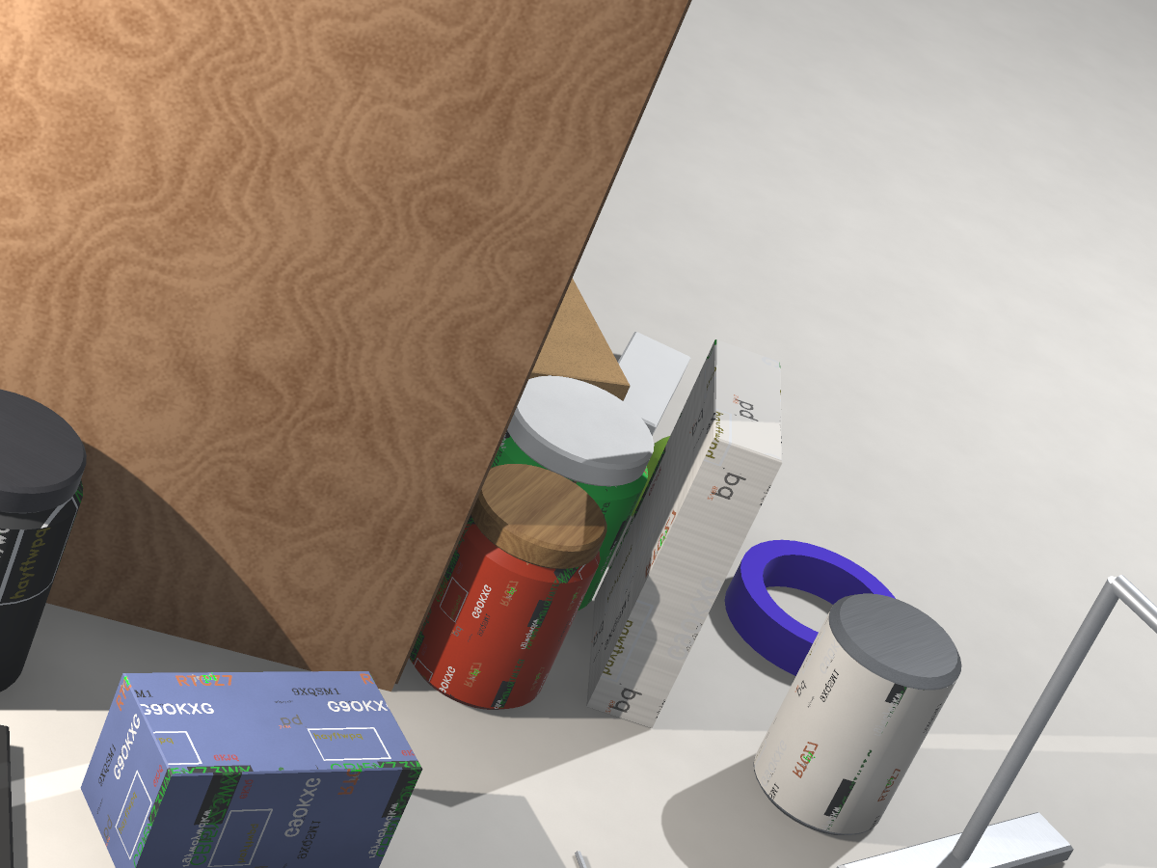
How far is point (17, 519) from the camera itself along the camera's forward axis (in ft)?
4.476

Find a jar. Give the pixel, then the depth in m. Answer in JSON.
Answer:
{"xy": [511, 588], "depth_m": 1.520}

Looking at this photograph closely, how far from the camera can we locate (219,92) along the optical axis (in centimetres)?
135.9

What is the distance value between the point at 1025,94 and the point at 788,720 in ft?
3.606

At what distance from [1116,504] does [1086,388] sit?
0.149 meters

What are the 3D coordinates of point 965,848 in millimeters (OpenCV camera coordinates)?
(202, 216, 1587)

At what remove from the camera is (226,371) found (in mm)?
1440

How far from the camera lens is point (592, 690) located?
5.253 ft

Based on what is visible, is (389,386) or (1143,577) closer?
(389,386)

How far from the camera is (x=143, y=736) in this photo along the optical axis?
1348mm

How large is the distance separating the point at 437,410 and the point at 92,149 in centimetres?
21.1

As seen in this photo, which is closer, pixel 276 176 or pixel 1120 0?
pixel 276 176

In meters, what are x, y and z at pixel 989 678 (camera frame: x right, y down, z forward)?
(0.240, 0.143, 1.773)

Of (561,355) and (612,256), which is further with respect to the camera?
(612,256)

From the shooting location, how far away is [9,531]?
1.362m

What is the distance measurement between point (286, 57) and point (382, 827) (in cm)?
35.6

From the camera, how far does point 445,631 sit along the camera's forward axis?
5.069 ft

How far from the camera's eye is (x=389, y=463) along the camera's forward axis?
1474 millimetres
